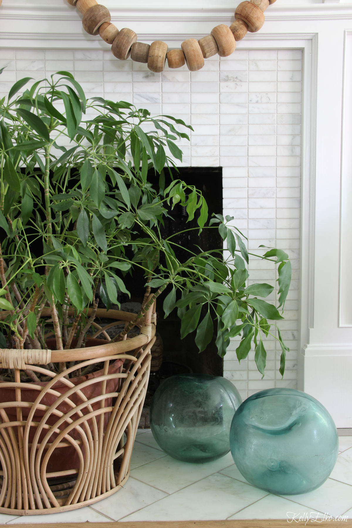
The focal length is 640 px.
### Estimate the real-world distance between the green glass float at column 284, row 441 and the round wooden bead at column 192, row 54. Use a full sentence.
The distance separating the green glass float at column 284, row 441 and the round wooden bead at column 192, row 54 is roughly 969 millimeters.

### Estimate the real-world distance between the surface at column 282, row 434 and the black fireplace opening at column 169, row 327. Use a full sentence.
The distance separating the surface at column 282, row 434 and the black fireplace opening at column 169, row 327 is roughly 611 millimeters.

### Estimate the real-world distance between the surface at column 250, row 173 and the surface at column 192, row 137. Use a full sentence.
The distance separating the surface at column 250, row 173 and the surface at column 192, row 137 is roughly 186 millimeters.

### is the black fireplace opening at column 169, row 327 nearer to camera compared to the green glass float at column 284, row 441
No

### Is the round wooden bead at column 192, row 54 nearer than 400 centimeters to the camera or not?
Yes

